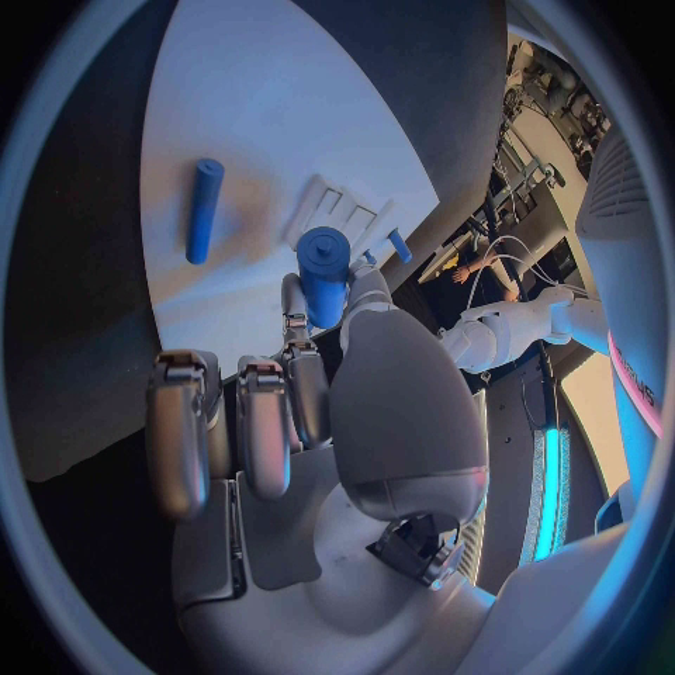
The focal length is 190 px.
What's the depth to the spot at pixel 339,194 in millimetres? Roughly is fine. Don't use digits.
One hundred twenty-seven millimetres.

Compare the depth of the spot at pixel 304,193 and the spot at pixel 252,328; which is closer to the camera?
The spot at pixel 304,193.

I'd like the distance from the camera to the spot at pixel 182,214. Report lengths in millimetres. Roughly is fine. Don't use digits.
Seventy-seven millimetres.

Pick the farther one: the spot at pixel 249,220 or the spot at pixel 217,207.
The spot at pixel 249,220.

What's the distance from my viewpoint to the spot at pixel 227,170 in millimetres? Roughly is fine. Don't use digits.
Seventy-seven millimetres.

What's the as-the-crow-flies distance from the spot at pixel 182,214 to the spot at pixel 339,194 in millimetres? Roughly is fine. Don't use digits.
One hundred six millimetres.

